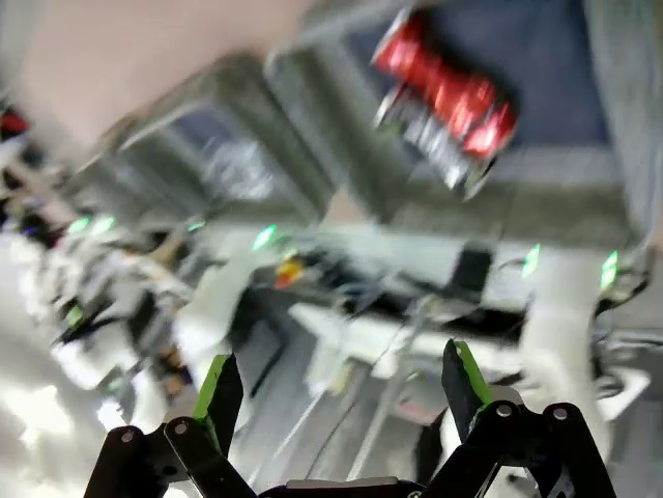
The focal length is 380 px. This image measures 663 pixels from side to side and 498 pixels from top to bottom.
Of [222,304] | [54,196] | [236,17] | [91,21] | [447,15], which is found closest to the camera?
[447,15]

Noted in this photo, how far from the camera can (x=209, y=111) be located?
482 mm

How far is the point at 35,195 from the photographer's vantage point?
1.89 meters

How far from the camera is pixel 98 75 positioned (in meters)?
0.52

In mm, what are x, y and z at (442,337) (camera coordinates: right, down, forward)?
(322, 225, 1039)

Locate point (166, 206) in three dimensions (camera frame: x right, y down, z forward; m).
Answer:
(-0.381, -0.121, 0.826)

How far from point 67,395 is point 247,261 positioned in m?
4.38

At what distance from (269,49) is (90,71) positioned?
0.40 m

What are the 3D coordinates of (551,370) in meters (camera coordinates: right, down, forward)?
(0.298, 0.151, 0.437)

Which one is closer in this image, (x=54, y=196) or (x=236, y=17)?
(x=236, y=17)

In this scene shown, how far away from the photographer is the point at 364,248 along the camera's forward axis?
3.186ft

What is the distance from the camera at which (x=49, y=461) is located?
211.7cm

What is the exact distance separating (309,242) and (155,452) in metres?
0.98

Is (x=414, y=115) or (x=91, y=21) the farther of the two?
(x=91, y=21)

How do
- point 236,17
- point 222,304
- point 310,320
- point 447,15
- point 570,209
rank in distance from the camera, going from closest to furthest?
1. point 447,15
2. point 570,209
3. point 236,17
4. point 222,304
5. point 310,320

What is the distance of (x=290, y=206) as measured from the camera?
0.55 m

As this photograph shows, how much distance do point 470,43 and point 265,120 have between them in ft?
0.74

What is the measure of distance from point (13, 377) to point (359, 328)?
4046 mm

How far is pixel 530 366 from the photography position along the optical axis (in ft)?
1.55

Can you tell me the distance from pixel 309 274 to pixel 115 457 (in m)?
1.16

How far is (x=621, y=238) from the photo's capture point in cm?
23.9

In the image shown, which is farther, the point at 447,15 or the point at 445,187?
the point at 445,187

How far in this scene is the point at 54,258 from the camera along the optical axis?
213.9 cm
